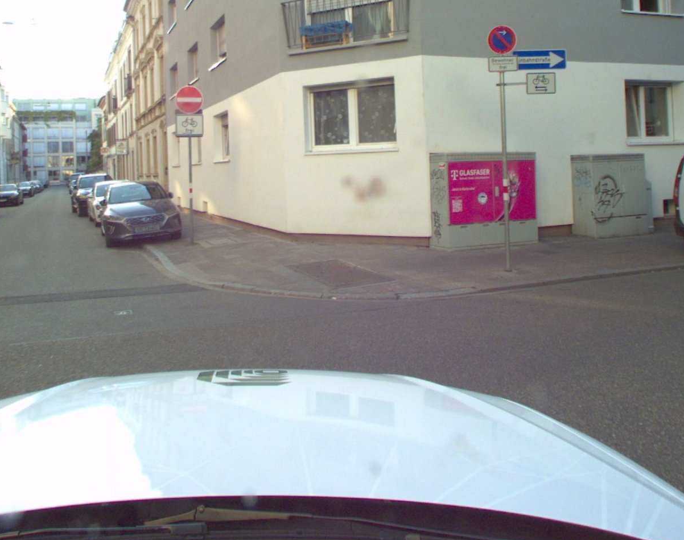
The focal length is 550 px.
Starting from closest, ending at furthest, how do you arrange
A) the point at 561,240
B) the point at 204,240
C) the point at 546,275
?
the point at 546,275 → the point at 561,240 → the point at 204,240

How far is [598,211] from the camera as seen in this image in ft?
38.0

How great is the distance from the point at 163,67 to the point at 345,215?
1671 centimetres

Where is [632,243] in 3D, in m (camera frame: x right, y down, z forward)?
(5.00, -0.57, 11.10)

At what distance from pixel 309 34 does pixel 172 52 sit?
12102mm

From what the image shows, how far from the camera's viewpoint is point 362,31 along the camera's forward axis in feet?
33.9

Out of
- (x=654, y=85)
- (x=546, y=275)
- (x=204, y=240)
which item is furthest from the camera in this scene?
(x=654, y=85)

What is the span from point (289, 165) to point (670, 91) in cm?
871

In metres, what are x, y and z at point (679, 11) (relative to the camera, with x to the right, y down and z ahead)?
(7.22, -5.62, 12.81)

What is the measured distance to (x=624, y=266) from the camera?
364 inches

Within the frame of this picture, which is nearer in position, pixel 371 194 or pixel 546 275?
pixel 546 275

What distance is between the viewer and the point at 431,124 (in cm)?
1005

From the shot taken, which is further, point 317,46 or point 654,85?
point 654,85

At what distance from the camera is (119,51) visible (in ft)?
122

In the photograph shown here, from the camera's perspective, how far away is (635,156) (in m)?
11.9

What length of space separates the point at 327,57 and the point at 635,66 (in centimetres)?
658

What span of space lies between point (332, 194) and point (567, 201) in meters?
4.64

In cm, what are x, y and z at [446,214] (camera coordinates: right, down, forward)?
(171, -97, 997)

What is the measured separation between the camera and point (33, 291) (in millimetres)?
7423

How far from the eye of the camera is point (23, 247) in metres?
12.0

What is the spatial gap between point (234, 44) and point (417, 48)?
5.37m

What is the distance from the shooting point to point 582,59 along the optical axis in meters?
11.6
